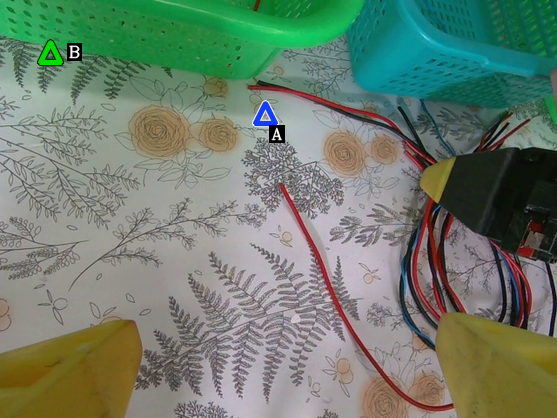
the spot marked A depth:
0.269 m
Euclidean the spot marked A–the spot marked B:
0.151 m
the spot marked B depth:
0.223 m
